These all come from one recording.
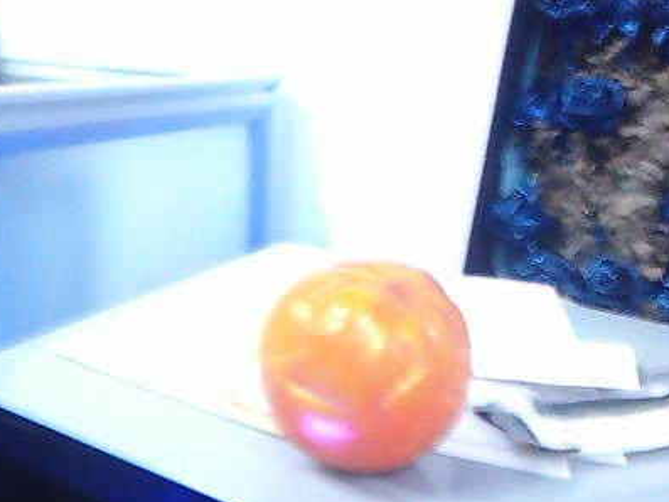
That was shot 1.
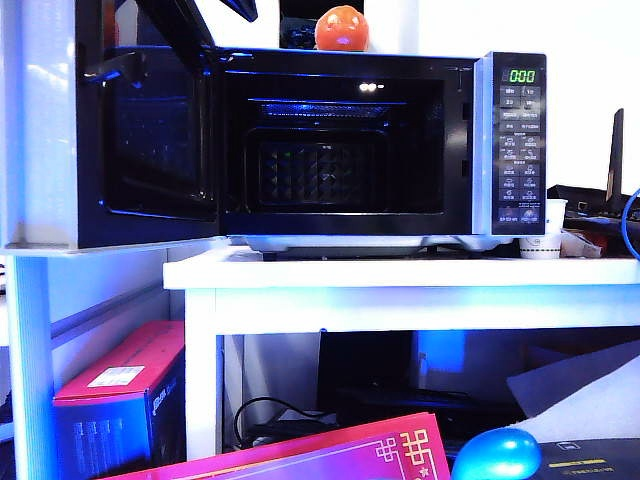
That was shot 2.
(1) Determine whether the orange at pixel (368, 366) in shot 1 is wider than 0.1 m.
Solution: No.
